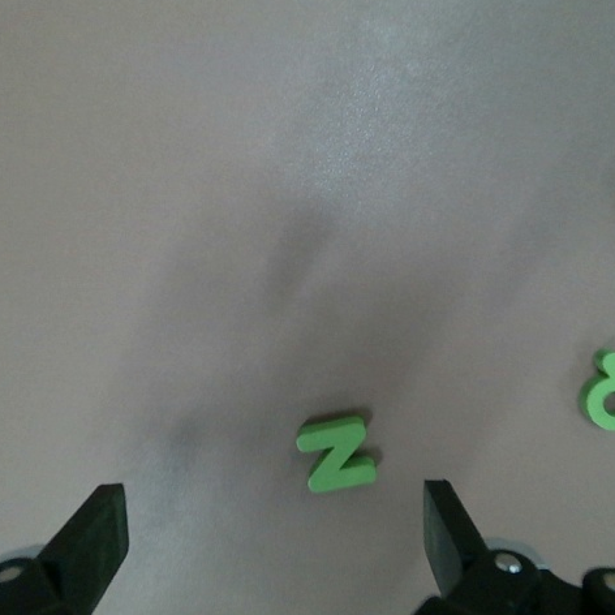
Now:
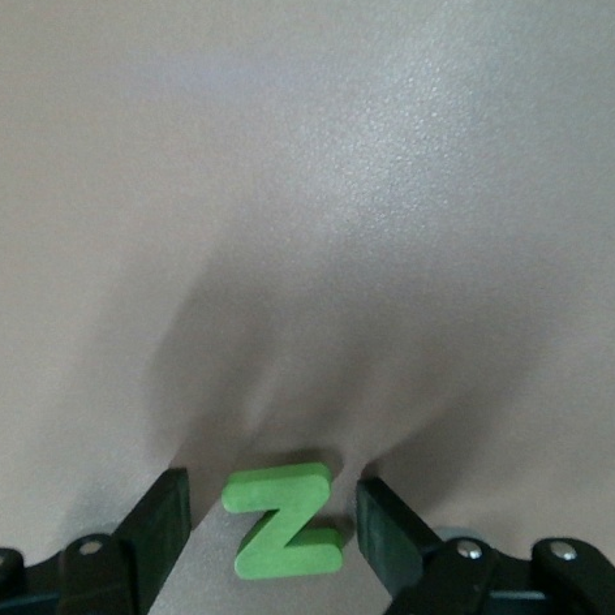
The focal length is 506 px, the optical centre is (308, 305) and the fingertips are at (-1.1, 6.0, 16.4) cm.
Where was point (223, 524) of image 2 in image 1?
[298, 458]
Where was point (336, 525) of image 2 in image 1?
[371, 454]
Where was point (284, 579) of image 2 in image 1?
[341, 489]
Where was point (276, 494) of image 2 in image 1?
[331, 437]
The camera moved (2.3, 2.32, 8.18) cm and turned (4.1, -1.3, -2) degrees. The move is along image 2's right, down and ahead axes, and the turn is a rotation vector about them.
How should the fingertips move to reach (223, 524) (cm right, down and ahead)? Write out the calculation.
Match in image 1: (298, 458)
Lens distortion: small
With the camera's turn undone = (298, 458) rotated by (-4.1, 1.3, 2) degrees = (303, 498)
Disparity in x = 303 − 223 = 80 px
Pixels from centre = 303 − 308 = -5 px
Depth = (focal length × move right − pixels from centre × move ahead) ÷ disparity = (506 × 2.3 − (-5) × 8.18) ÷ 80 = (1163.8 − (-40.9)) ÷ 80 = 1204.7 ÷ 80 = 15.1 cm
Right of the camera = (x − centre x) × depth ÷ focal length = (223 − 308) × 15.1 ÷ 506 = -2.5 cm
Down from the camera = (y − centre y) × depth ÷ focal length = (524 − 305) × 15.1 ÷ 506 = 6.5 cm
From the fingertips = (right, down, depth) − fingertips = (-2.5, 6.5, 15.1) − (-1.1, 6.0, 16.4) = (-1.4, 0.5, -1.3) cm
Between the fingers? yes
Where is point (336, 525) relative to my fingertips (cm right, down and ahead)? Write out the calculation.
Match in image 1: (371, 454)
Lens distortion: small
With the camera's turn undone = (371, 454) rotated by (-4.1, 1.3, 2) degrees = (378, 497)
Disparity in x = 378 − 336 = 42 px
Pixels from centre = 378 − 308 = 70 px
Depth = (focal length × move right − pixels from centre × move ahead) ÷ disparity = (506 × 2.3 − 70 × 8.18) ÷ 42 = (1163.8 − 572.6) ÷ 42 = 591.2 ÷ 42 = 14.1 cm
Right of the camera = (x − centre x) × depth ÷ focal length = (336 − 308) × 14.1 ÷ 506 = 0.8 cm
Down from the camera = (y − centre y) × depth ÷ focal length = (525 − 305) × 14.1 ÷ 506 = 6.1 cm
From the fingertips = (right, down, depth) − fingertips = (0.8, 6.1, 14.1) − (-1.1, 6.0, 16.4) = (1.9, 0.1, -2.3) cm
Between the fingers? yes
